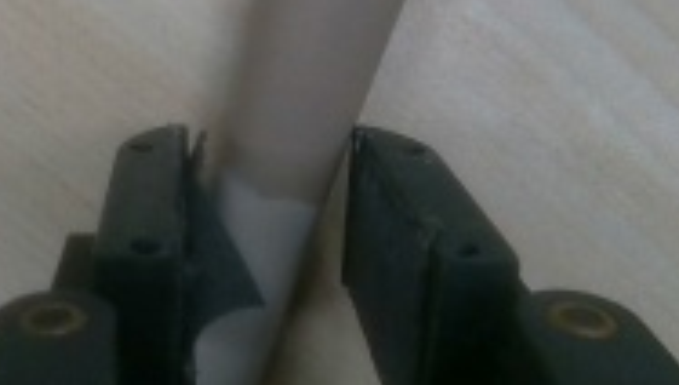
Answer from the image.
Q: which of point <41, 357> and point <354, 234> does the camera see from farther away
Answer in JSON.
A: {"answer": "point <354, 234>"}
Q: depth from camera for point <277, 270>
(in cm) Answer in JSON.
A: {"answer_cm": 9.5}
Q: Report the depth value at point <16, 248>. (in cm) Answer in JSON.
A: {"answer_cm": 11.3}
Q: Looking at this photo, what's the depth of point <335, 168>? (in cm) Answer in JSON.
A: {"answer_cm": 9.6}
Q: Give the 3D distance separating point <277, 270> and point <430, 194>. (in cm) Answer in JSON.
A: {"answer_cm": 2.2}
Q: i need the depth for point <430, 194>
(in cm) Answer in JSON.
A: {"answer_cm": 8.4}
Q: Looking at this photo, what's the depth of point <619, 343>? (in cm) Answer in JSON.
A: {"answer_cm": 7.2}
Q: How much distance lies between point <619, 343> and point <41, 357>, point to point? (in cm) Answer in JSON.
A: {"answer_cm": 4.8}
